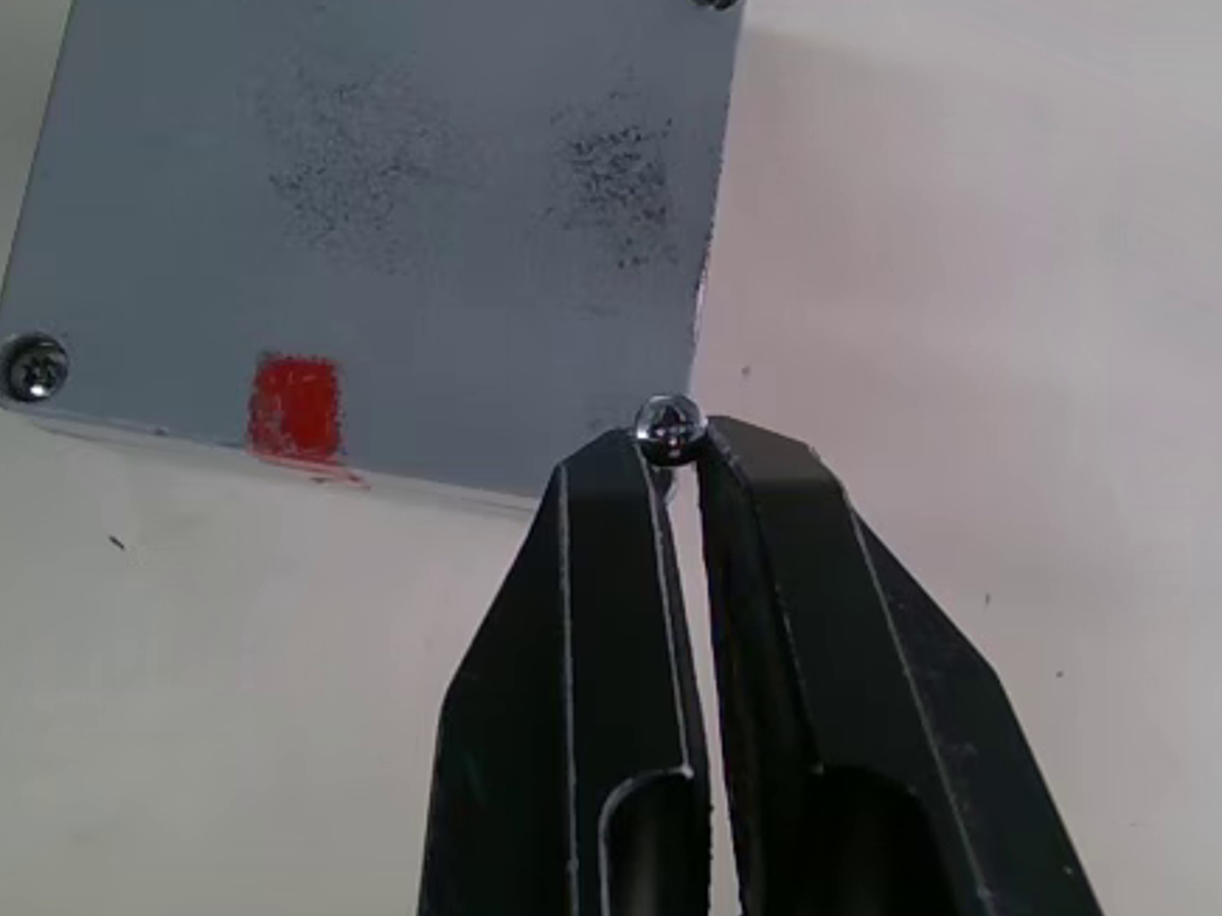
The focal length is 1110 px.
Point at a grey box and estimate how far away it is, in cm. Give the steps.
Pixel: (366, 214)
Opposite edges: (51, 103), (702, 265)
Span in pixels = √((702 − 51)² + (265 − 103)²) = 671 px
Physical span ≈ 7.7 cm
Distance = focal length × physical span ÷ span in pixels = 1110 × 7.7 ÷ 671 = 12.7 cm
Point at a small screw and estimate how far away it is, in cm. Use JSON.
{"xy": [667, 425], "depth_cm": 10.4}
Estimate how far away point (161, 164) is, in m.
0.125
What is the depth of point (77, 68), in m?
0.125
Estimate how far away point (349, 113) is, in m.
0.129
